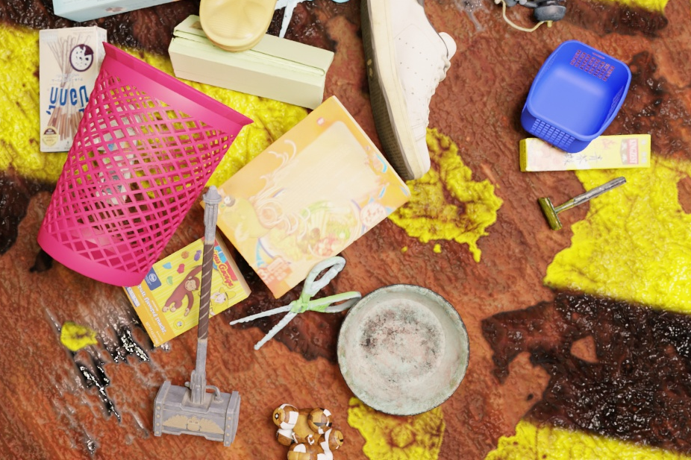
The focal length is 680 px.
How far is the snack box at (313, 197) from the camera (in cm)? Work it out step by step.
Edges: (240, 253), (375, 145)
Real size ≈ 20.2 cm
Size in the image = sqrt((375 - 240)^2 + (253 - 145)^2) = 173 px
Distance = focal length * real size / size in the image = 680 * 20.2 / 173 = 79.4 cm
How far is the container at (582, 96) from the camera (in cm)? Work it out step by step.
Edges: (597, 50), (550, 144)
Real size ≈ 12.2 cm
Size in the image = sqrt((597 - 550)^2 + (144 - 50)^2) = 105 px
Distance = focal length * real size / size in the image = 680 * 12.2 / 105 = 79.0 cm
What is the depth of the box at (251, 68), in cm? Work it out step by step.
Edges: (169, 43), (325, 83)
Real size ≈ 19.1 cm
Size in the image = sqrt((325 - 169)^2 + (83 - 43)^2) = 161 px
Distance = focal length * real size / size in the image = 680 * 19.1 / 161 = 80.7 cm
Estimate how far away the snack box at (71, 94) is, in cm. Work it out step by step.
Edges: (65, 28), (65, 151)
Real size ≈ 15.1 cm
Size in the image = 151 - 28 = 123 px
Distance = focal length * real size / size in the image = 680 * 15.1 / 123 = 83.5 cm
